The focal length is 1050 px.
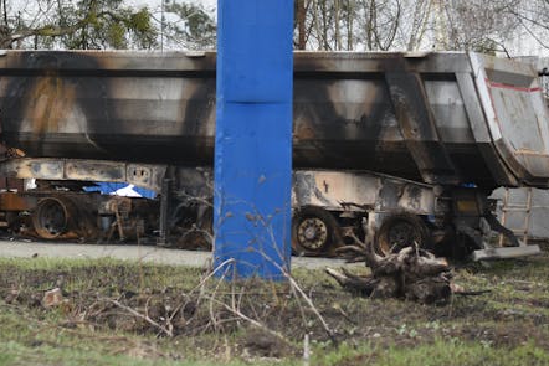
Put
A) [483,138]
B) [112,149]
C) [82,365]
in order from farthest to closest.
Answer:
[112,149]
[483,138]
[82,365]

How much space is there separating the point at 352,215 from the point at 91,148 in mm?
4626

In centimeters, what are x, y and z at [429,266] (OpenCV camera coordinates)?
(142, 76, 981)

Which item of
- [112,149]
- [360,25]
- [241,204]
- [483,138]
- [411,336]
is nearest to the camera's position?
[411,336]

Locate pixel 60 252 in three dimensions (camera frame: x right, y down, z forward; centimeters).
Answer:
(-317, 103, 1538)

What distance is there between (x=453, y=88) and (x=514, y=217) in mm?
5385

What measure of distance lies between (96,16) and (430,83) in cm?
1171

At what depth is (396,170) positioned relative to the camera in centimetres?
1591

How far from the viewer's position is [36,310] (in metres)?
8.87

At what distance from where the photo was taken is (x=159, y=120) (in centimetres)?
1689

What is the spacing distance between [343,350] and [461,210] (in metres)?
8.37

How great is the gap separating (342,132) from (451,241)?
2.33 meters

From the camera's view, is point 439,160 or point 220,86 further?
point 439,160

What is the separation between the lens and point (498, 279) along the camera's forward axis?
13.3 meters

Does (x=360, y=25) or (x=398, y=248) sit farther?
(x=360, y=25)

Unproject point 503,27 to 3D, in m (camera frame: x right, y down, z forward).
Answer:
(6.53, -4.44, 30.33)

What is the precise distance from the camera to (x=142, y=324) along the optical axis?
8.29 metres

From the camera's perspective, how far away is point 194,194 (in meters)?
17.4

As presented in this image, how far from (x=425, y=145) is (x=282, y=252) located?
5504 mm

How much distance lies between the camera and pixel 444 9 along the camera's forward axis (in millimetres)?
30671

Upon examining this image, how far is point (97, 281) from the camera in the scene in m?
10.5

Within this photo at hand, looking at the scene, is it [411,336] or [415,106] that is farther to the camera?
[415,106]

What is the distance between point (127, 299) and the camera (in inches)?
358
